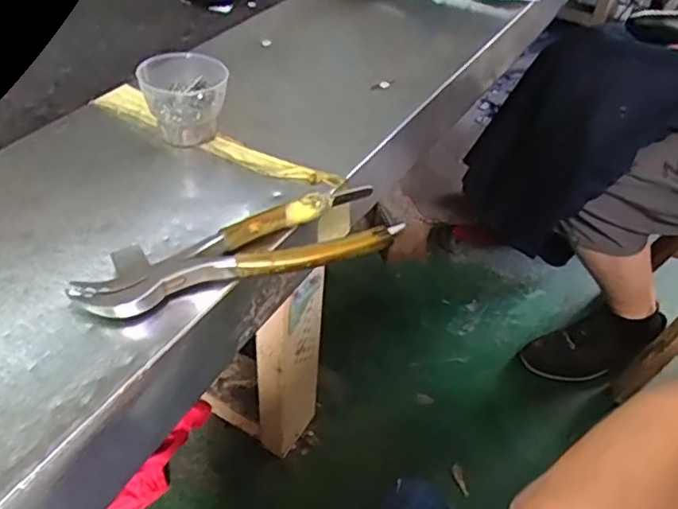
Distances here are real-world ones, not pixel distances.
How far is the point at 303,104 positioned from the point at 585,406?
82.6cm

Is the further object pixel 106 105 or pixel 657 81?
pixel 657 81

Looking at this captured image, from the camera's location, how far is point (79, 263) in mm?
377

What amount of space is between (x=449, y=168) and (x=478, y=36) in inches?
28.45

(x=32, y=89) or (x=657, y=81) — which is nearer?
(x=32, y=89)

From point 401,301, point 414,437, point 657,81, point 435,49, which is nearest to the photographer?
point 435,49

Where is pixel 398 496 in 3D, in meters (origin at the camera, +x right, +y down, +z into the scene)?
(0.041, 0.166, 0.430)

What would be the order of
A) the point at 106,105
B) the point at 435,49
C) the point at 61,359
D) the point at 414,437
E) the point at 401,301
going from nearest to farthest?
1. the point at 61,359
2. the point at 106,105
3. the point at 435,49
4. the point at 414,437
5. the point at 401,301

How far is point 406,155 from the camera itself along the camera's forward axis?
1.38 meters

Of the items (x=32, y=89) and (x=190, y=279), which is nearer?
(x=190, y=279)

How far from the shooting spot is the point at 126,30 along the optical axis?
703mm

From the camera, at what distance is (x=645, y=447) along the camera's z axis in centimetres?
29.6

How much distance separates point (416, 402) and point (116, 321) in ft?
2.80

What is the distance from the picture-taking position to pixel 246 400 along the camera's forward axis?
101.0cm

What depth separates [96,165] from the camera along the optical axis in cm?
44.9

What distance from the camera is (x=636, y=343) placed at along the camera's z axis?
1.21m

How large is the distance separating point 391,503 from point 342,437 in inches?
25.85

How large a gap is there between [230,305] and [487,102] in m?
1.48

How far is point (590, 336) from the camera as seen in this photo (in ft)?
3.89

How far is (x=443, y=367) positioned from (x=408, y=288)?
0.654 ft

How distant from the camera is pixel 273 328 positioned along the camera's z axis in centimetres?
79.9

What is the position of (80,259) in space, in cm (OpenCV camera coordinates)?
(-15.7, 0.3, 37.9)

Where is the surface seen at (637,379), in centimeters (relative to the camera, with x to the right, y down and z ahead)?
(53.9, 22.6, 112.8)
